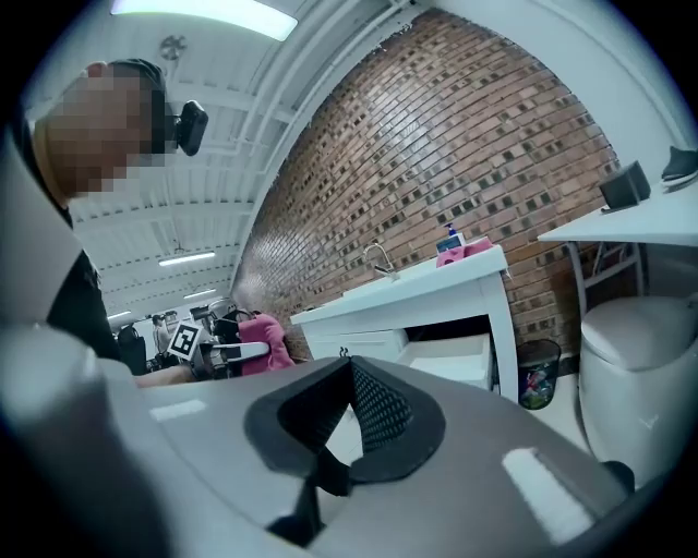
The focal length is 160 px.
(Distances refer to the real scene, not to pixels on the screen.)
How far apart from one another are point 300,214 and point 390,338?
146.0 centimetres

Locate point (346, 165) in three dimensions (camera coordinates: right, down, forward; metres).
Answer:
(-0.037, -0.810, 1.053)

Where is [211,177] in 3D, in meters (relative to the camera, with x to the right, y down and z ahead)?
(-2.032, -1.458, 1.738)

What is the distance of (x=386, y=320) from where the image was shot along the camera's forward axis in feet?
1.73

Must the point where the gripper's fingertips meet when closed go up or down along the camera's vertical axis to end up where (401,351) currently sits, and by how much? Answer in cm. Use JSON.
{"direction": "down", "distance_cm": 19.2}

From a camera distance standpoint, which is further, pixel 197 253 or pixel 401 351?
pixel 197 253

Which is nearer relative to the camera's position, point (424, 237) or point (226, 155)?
point (424, 237)

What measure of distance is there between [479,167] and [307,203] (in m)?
1.34

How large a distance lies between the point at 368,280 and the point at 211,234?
12.579ft

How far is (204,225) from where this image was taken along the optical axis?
8.529ft

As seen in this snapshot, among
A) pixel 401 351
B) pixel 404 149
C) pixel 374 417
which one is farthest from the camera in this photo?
pixel 404 149

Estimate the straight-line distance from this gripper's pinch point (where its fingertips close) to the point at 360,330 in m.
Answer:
0.54

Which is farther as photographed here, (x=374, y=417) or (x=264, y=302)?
(x=264, y=302)

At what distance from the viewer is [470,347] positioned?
0.37m

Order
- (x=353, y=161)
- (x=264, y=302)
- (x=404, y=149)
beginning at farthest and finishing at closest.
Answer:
(x=264, y=302)
(x=353, y=161)
(x=404, y=149)

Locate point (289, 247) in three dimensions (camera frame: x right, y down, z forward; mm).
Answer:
(-705, -339, 1803)

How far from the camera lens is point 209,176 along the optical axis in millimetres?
1715

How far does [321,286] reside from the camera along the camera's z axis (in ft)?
5.03

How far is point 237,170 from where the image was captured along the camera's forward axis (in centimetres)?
168.9

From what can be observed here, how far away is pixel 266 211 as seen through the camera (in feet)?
6.93

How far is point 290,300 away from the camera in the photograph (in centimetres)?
205.4

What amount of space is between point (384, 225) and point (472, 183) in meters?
0.53

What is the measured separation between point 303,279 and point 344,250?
2.310 feet

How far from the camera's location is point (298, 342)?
7.291 ft

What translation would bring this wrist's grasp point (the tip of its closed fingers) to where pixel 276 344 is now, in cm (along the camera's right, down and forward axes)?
(-12.4, 6.5, 15.7)

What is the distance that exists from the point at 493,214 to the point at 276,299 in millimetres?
2639

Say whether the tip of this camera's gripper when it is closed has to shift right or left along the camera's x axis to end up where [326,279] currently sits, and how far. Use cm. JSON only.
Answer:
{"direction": "left", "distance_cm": 21.3}
